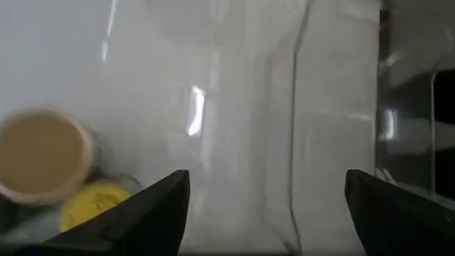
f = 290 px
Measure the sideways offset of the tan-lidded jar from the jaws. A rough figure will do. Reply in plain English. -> I'd say 14 cm left.
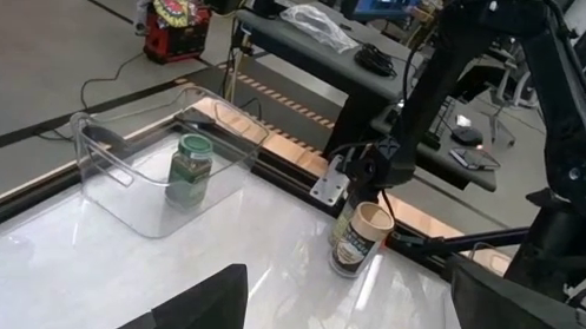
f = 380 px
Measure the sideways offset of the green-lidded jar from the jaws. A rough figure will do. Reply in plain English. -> I'd say 18 cm left.
